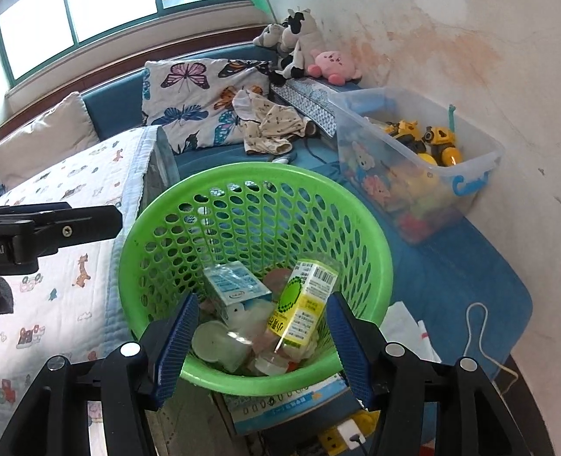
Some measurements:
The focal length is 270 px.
<question>Determine whether the point at (452, 150) is positioned farther from the camera than the point at (334, 71).</question>
<answer>no</answer>
<question>Guess how far the point at (300, 402) is from the lens. I need it in cm. Roughly is fine. Digits only.</question>
<answer>35</answer>
<question>Please tell me the depth of the point at (144, 155) as seen from the camera. I need it in cm. Roughly is fine. Digits only.</question>
<answer>43</answer>
<question>Which one's further back, the point at (302, 52) or the point at (463, 197)?</question>
<answer>point at (302, 52)</answer>
<question>Camera distance of the point at (242, 136)? I need it in cm. Roughly is fine. Digits only.</question>
<answer>100</answer>
<question>What's the spatial distance between the point at (452, 150) and the point at (242, 136)? I need it in cm. Roughly is fine. Digits only.</question>
<answer>75</answer>
<question>Distance of the point at (300, 402) relative to the point at (463, 197)? I need it in cm. Roughly is fine. Digits only.</question>
<answer>59</answer>
